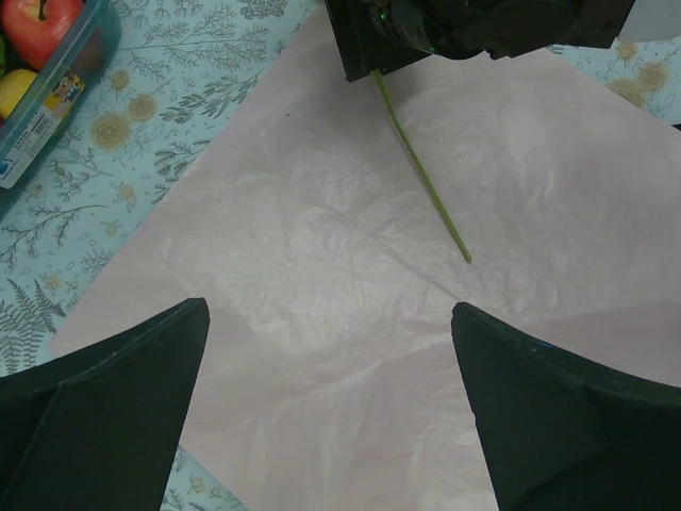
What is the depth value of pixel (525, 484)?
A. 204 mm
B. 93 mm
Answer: B. 93 mm
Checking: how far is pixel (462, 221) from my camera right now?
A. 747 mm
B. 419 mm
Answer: B. 419 mm
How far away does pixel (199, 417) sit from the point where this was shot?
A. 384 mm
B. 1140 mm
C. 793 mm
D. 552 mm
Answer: A. 384 mm
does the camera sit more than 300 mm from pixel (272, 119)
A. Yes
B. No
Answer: A. Yes
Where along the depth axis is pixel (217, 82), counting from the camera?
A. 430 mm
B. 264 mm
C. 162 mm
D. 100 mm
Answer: A. 430 mm
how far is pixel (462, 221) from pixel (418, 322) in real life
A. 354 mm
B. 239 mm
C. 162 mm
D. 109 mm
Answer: D. 109 mm
